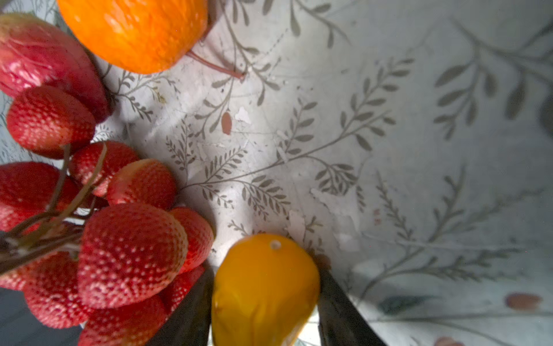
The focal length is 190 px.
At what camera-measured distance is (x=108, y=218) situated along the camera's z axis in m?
0.078

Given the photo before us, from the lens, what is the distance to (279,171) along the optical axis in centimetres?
9.4

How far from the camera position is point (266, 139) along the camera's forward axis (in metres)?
0.093

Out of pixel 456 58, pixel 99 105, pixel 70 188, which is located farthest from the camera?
pixel 99 105

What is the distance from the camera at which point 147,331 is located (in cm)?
10.1

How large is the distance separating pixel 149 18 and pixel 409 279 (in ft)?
0.427

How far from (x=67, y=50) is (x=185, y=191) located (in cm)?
11.6

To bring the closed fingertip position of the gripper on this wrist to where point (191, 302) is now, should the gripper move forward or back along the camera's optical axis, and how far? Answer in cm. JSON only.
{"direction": "back", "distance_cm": 2.3}

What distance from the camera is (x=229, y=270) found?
7.9 centimetres

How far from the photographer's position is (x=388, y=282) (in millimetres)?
82

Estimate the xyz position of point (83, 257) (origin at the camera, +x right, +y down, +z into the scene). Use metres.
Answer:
(-0.068, 0.031, 0.072)

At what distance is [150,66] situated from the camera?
7.6 cm

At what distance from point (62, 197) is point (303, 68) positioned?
0.143 metres

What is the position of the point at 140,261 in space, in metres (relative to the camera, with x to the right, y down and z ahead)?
(-0.050, 0.034, 0.076)

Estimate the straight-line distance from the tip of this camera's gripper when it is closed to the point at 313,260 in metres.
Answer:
0.026

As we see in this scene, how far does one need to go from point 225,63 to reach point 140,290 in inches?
3.89

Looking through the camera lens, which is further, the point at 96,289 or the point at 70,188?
the point at 70,188

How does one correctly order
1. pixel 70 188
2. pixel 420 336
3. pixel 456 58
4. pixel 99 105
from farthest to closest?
pixel 99 105
pixel 70 188
pixel 420 336
pixel 456 58

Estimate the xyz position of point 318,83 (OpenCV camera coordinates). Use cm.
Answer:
(2.0, -3.1, 7.5)

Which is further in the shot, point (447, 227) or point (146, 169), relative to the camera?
point (146, 169)

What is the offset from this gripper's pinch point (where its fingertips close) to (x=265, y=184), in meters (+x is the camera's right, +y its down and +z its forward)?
(0.001, -0.043, 0.005)

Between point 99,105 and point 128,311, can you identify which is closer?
point 128,311

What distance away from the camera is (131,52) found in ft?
0.226

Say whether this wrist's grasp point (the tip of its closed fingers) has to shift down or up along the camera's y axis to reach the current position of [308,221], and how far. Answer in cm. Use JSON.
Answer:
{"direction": "up", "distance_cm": 2.7}

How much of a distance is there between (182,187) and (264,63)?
0.094 metres

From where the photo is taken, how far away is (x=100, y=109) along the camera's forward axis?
5.55 inches

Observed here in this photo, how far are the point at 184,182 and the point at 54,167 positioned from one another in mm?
72
